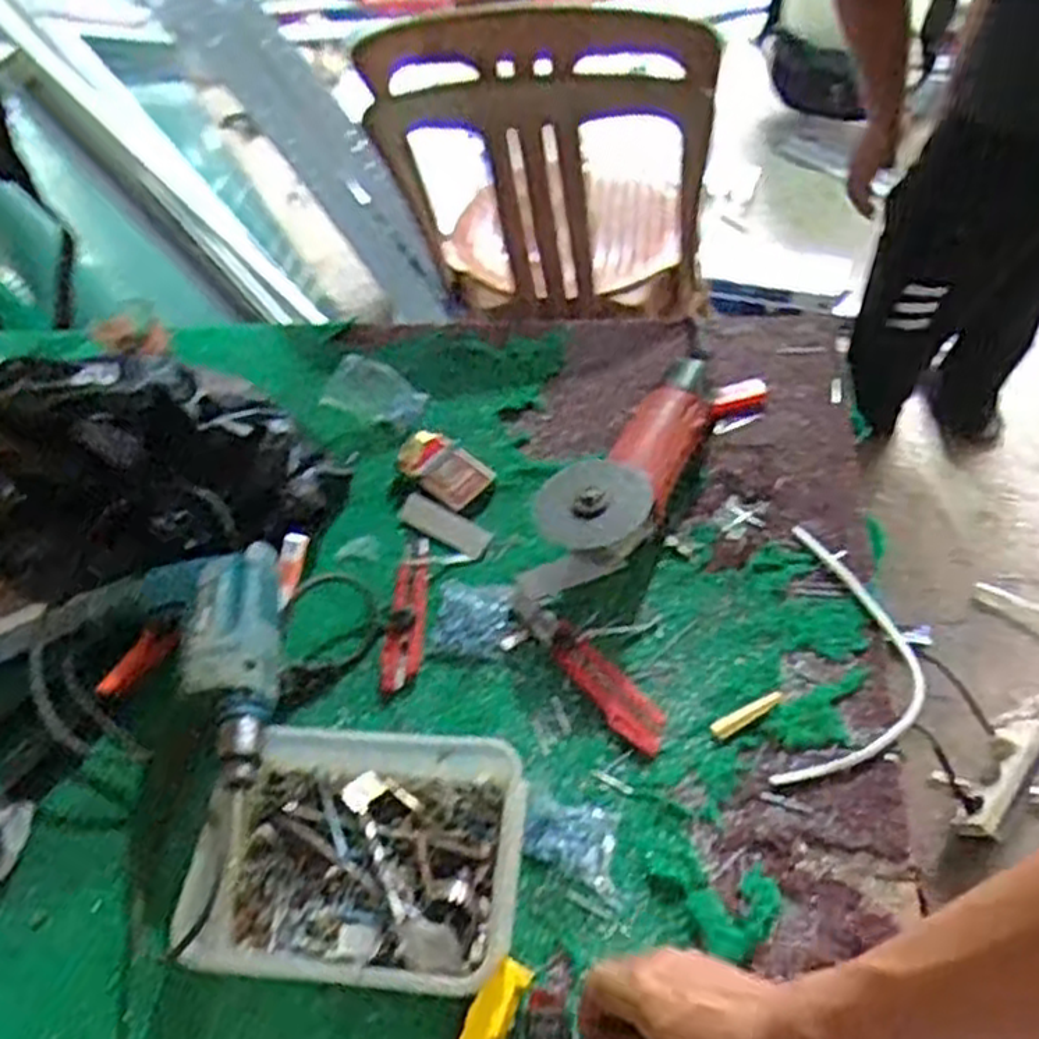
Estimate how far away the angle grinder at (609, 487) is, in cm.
85.9
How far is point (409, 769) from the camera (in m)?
0.65
